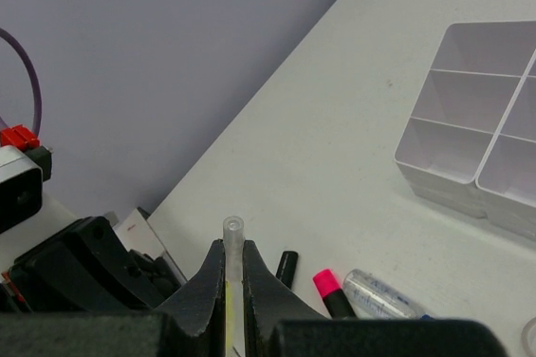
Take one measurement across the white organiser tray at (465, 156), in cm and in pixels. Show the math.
Physical size ≈ 20.2 cm
Edges: (465, 24), (465, 213)
Size in pixels = 213 - 24 = 189 px
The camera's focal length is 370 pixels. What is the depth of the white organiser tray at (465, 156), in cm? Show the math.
Depth = focal length × physical size / size in pixels = 370 × 20.2 / 189 = 39.5 cm
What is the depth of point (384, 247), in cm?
45.3
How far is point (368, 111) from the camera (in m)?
0.597
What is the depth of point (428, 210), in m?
0.446
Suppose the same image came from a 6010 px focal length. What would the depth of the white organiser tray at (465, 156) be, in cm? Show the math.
Depth = focal length × physical size / size in pixels = 6010 × 20.2 / 189 = 642.3 cm
